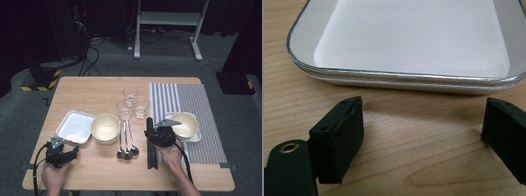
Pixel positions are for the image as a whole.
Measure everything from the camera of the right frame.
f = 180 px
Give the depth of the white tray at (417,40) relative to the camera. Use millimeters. 133 millimeters
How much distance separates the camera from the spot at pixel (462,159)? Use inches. 3.7 inches
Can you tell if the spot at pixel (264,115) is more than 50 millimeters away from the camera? Yes
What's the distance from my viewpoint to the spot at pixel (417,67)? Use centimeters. 12.1 centimeters
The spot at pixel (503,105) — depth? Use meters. 0.075 meters
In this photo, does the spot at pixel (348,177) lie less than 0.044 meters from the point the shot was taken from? No
